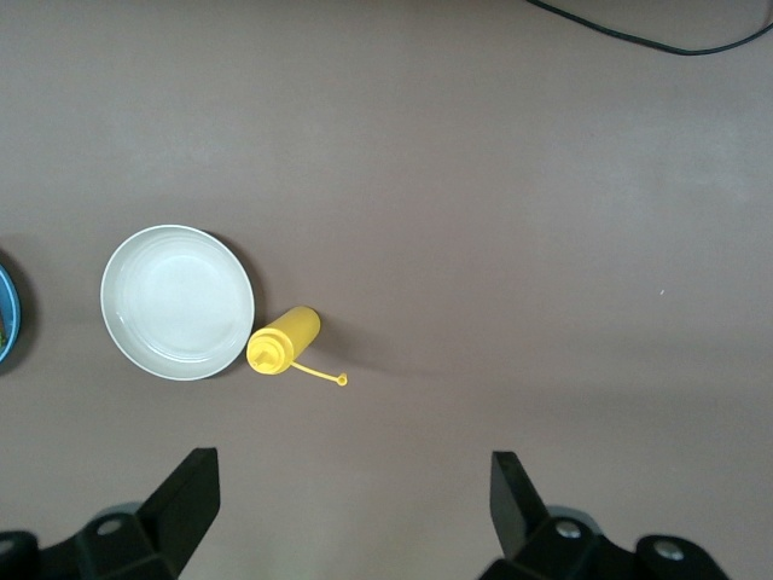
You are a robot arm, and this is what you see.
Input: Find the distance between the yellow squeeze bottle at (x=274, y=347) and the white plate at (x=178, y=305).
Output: Somewhere around 22.3 cm.
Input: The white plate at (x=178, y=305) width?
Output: My estimate is 19.8 cm.
